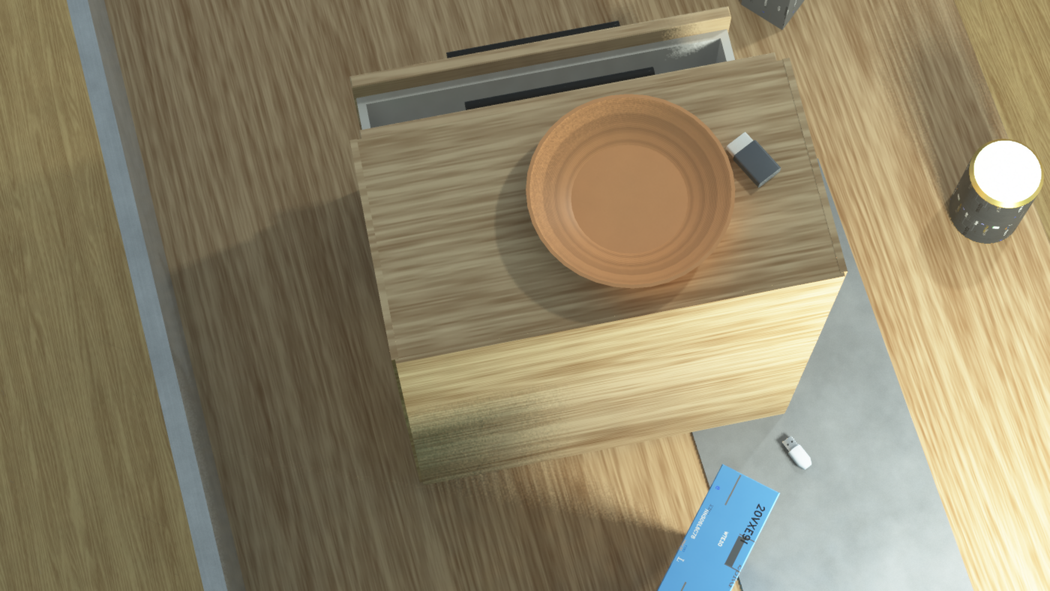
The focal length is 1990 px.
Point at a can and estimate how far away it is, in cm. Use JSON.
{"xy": [996, 190], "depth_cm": 195.9}
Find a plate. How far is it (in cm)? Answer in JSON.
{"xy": [630, 190], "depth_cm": 162.8}
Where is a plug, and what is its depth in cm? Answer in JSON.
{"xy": [796, 453], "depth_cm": 197.4}
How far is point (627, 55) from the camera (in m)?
1.857
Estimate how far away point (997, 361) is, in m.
2.017
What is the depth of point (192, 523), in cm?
178.9
